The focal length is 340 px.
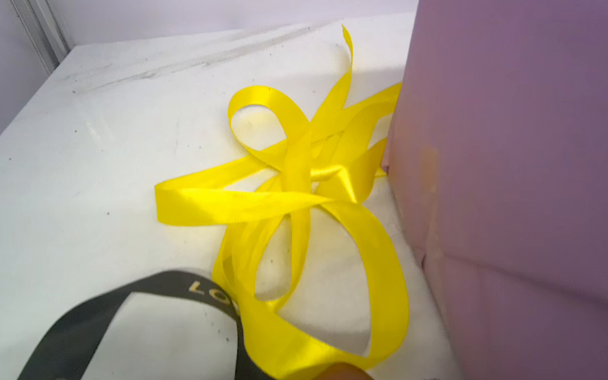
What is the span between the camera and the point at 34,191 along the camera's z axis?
0.741 feet

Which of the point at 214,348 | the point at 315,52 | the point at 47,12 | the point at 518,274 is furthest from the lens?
the point at 47,12

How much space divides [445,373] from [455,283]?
3.6cm

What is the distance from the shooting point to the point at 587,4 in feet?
0.277

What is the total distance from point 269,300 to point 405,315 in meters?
0.062

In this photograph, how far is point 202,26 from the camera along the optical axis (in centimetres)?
42.5

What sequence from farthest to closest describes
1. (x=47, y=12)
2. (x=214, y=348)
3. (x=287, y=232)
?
(x=47, y=12), (x=287, y=232), (x=214, y=348)

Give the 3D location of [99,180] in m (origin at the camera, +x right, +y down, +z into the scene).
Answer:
(-0.151, -0.007, 0.232)

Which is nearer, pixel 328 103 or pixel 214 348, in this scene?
pixel 214 348

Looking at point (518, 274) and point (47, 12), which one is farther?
point (47, 12)

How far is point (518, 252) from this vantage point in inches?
4.28

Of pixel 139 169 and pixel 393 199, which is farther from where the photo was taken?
pixel 139 169

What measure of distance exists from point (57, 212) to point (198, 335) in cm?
14.0

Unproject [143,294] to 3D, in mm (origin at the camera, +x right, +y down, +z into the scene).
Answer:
(-86, 52, 170)

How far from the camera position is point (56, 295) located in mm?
169

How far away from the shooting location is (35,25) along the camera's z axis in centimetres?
37.8

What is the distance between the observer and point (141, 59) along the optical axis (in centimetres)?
36.4

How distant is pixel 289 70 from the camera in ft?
1.078

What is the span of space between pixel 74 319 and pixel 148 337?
0.043m

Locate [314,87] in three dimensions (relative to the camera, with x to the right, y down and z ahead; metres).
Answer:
(0.006, -0.083, 0.306)

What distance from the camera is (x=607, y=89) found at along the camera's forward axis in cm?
8.1

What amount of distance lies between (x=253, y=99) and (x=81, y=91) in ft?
0.613

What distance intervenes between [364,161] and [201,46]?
0.259m
